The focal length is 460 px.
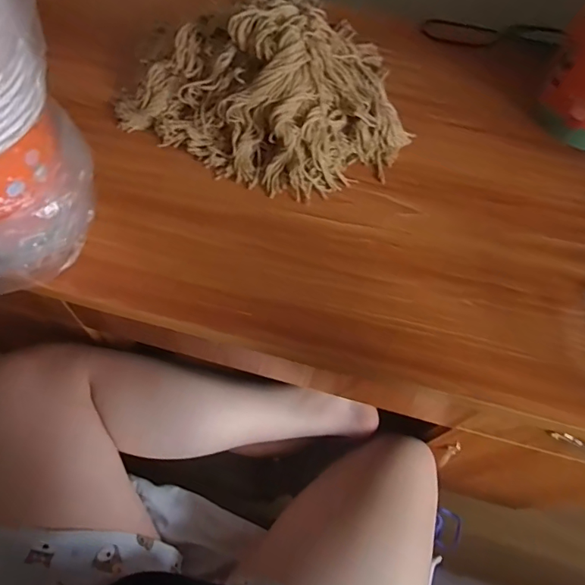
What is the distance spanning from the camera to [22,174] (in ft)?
1.256

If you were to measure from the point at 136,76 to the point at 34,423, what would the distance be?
1.447 ft

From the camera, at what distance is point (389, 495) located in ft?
1.964

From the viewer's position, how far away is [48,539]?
484 millimetres

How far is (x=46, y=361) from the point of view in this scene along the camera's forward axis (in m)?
0.552

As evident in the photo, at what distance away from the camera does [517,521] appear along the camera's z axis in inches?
39.16

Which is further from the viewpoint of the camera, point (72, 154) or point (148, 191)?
point (148, 191)

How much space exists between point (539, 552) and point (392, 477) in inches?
22.20

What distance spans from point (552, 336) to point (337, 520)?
33.5 centimetres

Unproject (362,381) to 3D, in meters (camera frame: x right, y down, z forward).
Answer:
(0.083, 0.106, 0.541)

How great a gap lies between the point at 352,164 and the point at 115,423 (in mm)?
434

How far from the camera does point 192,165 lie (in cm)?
52.7

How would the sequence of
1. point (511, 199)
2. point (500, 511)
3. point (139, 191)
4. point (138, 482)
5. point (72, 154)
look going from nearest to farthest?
1. point (72, 154)
2. point (139, 191)
3. point (511, 199)
4. point (138, 482)
5. point (500, 511)

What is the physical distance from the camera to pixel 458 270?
0.497 meters

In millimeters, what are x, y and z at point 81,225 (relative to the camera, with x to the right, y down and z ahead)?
(-217, -69, 462)

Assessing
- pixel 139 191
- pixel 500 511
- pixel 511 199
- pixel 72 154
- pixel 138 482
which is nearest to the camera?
pixel 72 154

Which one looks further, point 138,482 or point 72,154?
point 138,482

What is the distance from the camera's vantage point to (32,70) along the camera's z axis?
34.7cm

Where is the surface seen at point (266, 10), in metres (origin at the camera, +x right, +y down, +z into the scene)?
(-0.030, -0.317, 0.524)

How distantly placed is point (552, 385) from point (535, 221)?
0.665ft

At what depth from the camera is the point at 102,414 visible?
1.853 ft

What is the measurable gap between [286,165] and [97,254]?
0.226 metres

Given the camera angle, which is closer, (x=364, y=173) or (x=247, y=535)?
(x=364, y=173)
